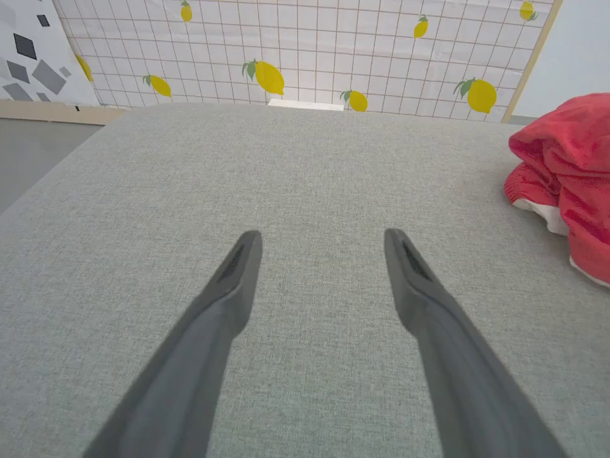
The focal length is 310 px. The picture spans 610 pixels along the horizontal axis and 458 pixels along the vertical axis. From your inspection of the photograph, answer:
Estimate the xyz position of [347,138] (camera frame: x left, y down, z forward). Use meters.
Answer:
(-0.047, -0.101, 0.339)

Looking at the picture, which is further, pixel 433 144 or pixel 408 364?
pixel 433 144

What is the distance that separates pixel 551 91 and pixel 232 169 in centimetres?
115.5

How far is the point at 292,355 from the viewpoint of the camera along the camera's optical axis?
180 mm

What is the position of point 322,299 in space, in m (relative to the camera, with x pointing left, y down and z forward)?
(-0.011, 0.045, 0.201)

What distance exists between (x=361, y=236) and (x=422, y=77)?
754 millimetres

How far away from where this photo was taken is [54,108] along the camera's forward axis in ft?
3.406

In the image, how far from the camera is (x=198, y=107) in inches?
16.28

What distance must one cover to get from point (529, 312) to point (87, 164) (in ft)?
1.355

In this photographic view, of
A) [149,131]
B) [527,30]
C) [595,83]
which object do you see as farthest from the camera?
[595,83]

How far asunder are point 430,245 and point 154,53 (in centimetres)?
96.0

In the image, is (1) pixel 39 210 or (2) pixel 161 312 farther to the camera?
(1) pixel 39 210

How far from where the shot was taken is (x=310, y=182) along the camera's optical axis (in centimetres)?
27.9

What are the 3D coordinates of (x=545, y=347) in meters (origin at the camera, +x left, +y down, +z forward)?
(-0.144, 0.071, 0.180)

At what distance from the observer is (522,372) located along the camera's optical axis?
17.1 cm

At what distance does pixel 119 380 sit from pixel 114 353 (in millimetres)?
17

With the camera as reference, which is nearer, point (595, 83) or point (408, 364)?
point (408, 364)

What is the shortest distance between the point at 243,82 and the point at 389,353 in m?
0.890

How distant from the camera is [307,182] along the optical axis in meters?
0.279

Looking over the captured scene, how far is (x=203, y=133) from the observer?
348 millimetres

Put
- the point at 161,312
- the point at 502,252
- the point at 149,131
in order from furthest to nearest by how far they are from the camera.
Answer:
the point at 149,131 → the point at 502,252 → the point at 161,312

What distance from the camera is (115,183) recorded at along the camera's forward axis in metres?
0.291

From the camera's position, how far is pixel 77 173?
1.025ft
